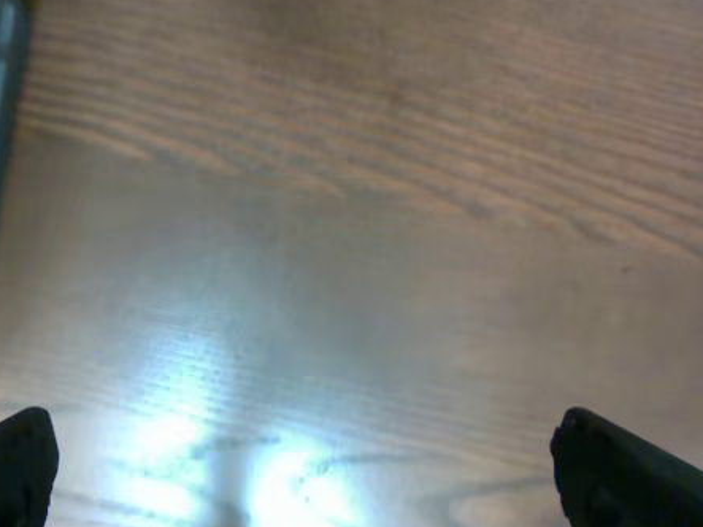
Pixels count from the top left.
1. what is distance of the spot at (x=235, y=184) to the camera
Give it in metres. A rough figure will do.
Around 0.35 m
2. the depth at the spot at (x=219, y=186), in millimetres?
Around 348 mm
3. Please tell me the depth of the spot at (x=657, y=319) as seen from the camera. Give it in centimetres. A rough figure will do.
Around 41 cm
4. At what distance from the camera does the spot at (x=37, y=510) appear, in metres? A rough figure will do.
Around 0.09 m
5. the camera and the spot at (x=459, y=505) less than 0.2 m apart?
No
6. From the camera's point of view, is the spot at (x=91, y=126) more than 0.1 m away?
Yes
